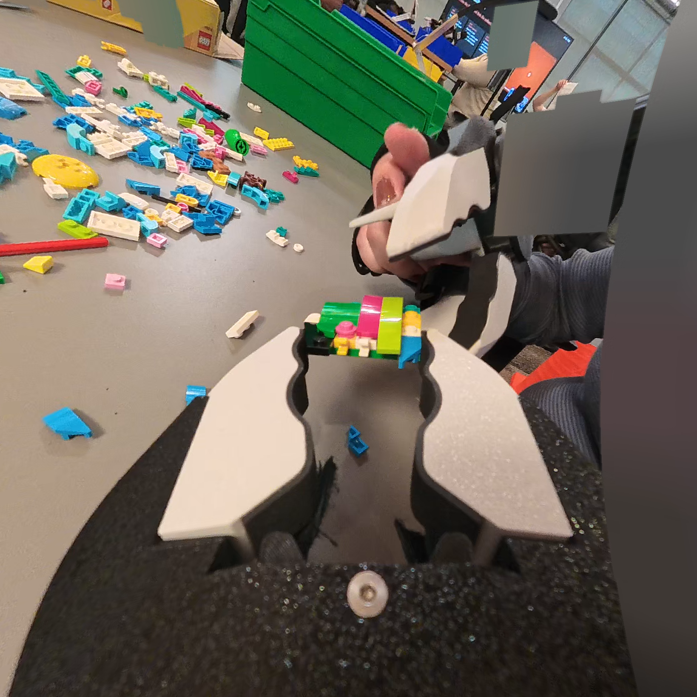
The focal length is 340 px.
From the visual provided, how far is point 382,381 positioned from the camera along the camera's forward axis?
23.0 cm

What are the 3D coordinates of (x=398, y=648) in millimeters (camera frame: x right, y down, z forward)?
(7, 39, 43)

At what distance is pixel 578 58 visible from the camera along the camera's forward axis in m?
4.917

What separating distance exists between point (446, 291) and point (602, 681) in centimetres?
18.9

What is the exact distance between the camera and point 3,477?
4.65 inches

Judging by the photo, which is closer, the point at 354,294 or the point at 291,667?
the point at 291,667

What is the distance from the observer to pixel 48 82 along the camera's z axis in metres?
0.283

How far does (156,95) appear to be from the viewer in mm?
370

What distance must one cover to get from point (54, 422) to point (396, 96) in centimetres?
52.1

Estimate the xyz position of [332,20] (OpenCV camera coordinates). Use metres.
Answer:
(-0.018, -0.413, 0.444)

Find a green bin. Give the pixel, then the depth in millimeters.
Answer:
(340,81), 478 millimeters

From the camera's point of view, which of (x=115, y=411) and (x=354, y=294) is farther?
(x=354, y=294)

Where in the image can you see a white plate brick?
(243, 324)

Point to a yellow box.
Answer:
(132, 6)

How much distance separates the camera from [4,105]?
0.783 feet

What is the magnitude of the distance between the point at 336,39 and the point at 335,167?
0.153 metres

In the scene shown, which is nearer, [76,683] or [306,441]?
[76,683]

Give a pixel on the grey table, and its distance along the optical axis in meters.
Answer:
[132, 368], 0.163 meters

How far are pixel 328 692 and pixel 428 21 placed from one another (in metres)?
3.999

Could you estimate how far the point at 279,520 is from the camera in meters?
0.068

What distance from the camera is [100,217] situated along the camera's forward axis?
213 mm
